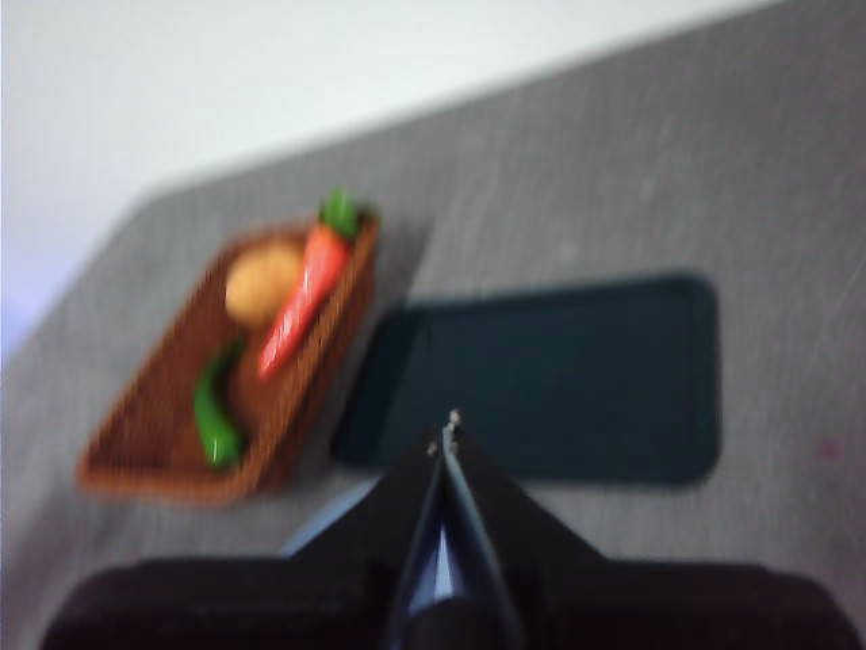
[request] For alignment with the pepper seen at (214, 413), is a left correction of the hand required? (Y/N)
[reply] Y
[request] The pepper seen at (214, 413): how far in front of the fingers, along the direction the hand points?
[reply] about 0.33 metres
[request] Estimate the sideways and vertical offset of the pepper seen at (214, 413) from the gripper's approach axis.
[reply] left by 0.19 metres, down by 0.18 metres
